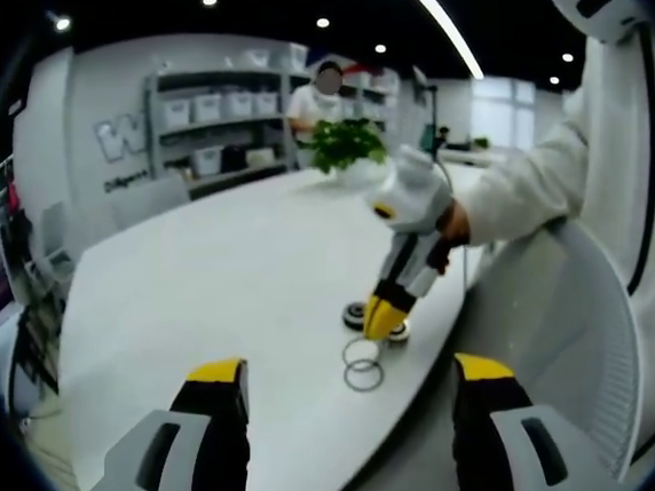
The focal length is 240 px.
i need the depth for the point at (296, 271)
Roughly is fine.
It's roughly 0.5 m from the lens.
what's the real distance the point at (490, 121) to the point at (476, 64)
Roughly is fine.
approx 1.2 m
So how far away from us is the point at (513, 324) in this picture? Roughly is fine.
Close to 0.2 m.
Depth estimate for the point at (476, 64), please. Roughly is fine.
Around 3.0 m.
